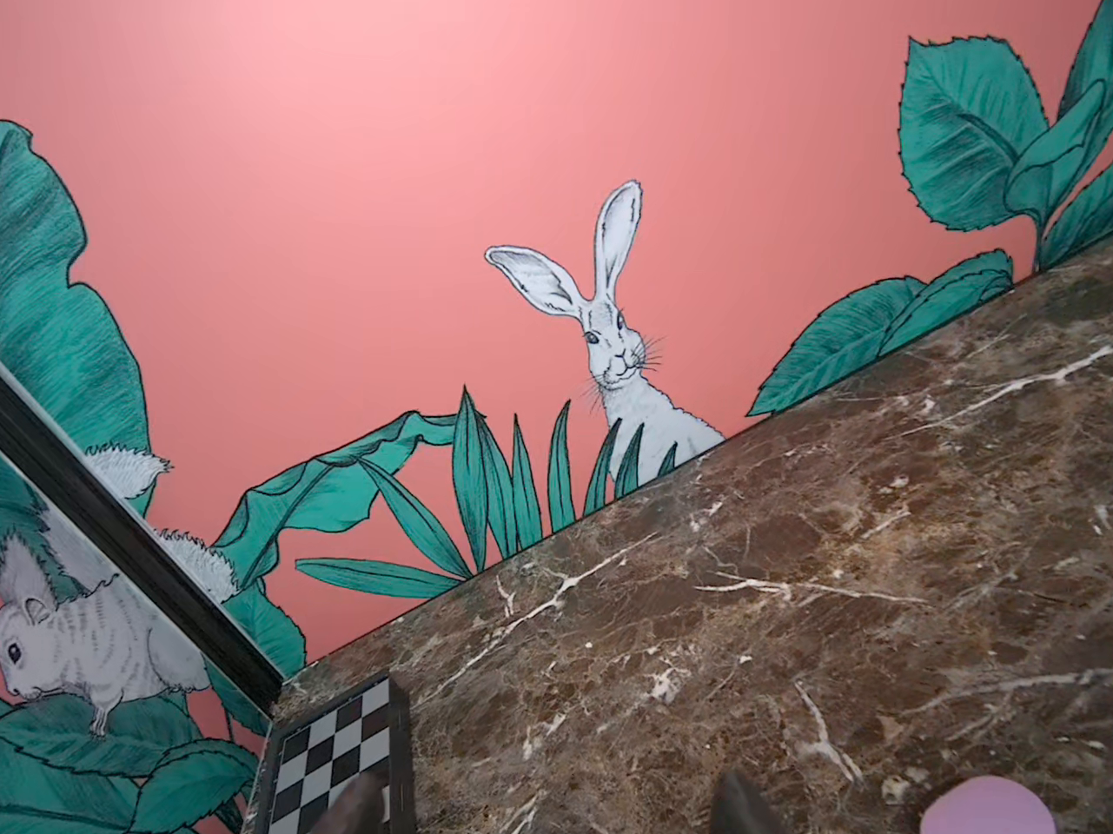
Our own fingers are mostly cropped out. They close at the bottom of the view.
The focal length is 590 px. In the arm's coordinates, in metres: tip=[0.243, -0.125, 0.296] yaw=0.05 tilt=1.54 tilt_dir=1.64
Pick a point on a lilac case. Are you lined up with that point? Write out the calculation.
Lilac case: at (989, 825)
Where the gripper would land if it went straight down: below the image
Error right in the image ≈ 0.123 m
Error up in the image ≈ 0.109 m
Image right, in the arm's axes = (cos(yaw), sin(yaw)) = (cos(0.05), sin(0.05)) = (0.999, 0.050)
Image up, in the arm's axes = (-sin(yaw), cos(yaw)) = (-0.050, 0.999)
Move = error right × image right + error up × image up = 0.123 × (0.999, 0.050) + 0.109 × (-0.050, 0.999) = (0.117, 0.115) m
Goal = tip + move = (0.243, -0.125) + (0.117, 0.115) = (0.360, -0.010) m
Distance to move = √(0.117² + 0.115²) = 0.164 m
Lined up (within 0.02 m)? 0.164 ≥ 0.02, so no
